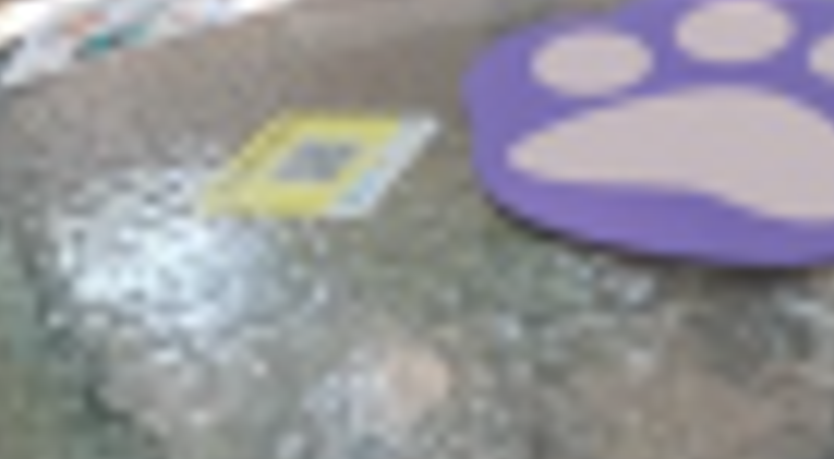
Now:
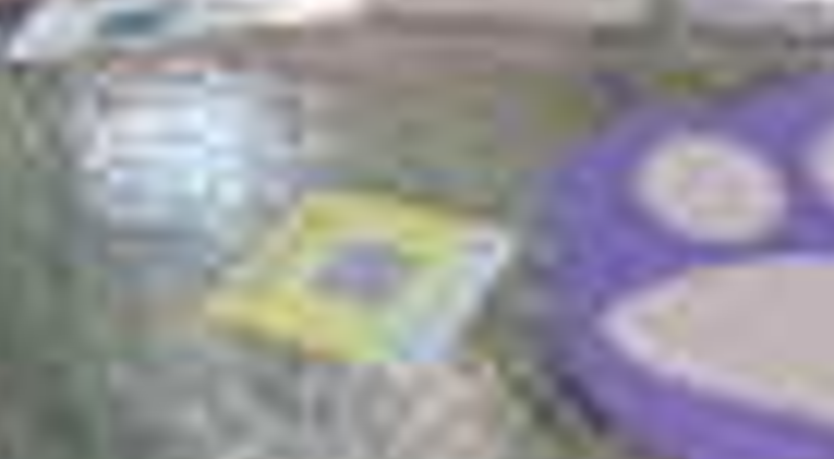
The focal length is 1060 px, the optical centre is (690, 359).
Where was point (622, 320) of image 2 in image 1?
[522, 152]
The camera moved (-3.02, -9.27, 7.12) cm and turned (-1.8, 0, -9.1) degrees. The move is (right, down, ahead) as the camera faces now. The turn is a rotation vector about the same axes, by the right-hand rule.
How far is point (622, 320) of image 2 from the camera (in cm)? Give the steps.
Same point in image 1: (522, 152)
Lens distortion: small
Without the rotation = (522, 152) rotated by (1.8, 0, 9.1) degrees = (559, 93)
Disparity in y = 93 - 320 = -227 px
Pixels from centre = 93 - 359 = -266 px
Depth = (focal length · move down - pixels from centre · move ahead) / disparity = (1060 · (-9.27) - (-266) · 7.12) / (-227) = (-9826.2 - (-1893.92)) / (-227) = -7932.28 / (-227) = 34.9 cm
